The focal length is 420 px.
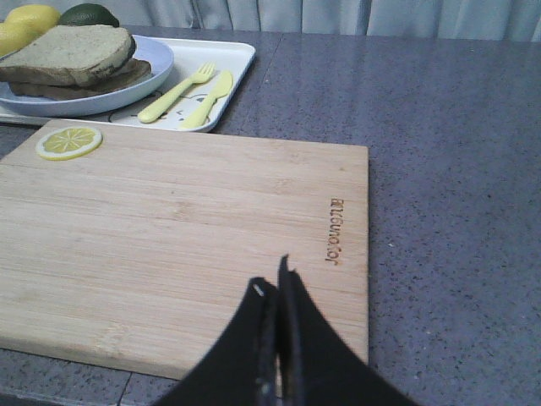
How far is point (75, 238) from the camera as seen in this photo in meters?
0.303

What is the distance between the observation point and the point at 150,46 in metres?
0.585

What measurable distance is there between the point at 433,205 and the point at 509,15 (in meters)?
0.469

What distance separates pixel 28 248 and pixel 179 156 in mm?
145

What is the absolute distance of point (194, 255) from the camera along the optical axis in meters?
0.288

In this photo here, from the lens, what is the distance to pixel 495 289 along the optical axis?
0.926ft

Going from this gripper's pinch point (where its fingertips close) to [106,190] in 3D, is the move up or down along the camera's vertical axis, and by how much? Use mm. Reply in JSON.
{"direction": "up", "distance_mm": 34}

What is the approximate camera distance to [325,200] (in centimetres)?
33.2

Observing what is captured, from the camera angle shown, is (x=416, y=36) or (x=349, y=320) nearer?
(x=349, y=320)

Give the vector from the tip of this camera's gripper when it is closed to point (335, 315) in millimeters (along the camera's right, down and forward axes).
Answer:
(37, 40, 132)

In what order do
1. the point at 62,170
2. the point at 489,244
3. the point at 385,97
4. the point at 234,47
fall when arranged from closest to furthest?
the point at 489,244
the point at 62,170
the point at 385,97
the point at 234,47

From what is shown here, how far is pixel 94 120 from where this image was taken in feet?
1.539

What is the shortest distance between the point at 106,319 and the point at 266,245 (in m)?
0.111

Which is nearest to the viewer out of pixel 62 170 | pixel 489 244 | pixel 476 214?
pixel 489 244

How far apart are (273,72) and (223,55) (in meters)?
0.092

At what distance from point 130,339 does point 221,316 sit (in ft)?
0.171

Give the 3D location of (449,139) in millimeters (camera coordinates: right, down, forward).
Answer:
(188, -55, 433)

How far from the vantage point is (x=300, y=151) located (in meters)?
0.388

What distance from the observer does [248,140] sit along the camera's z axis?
40.5cm

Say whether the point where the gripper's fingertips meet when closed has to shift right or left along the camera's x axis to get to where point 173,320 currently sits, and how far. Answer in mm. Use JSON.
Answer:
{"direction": "left", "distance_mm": 59}

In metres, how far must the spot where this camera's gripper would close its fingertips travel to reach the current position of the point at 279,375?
0.020

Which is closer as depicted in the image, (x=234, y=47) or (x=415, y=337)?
(x=415, y=337)

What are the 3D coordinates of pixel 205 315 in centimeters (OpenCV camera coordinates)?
(-3.7, 7.3, 25.0)

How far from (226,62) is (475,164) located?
364mm

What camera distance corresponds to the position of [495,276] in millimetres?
292

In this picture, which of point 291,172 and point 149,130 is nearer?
point 291,172

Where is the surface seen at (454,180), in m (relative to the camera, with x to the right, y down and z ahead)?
(0.169, -0.011, 0.379)
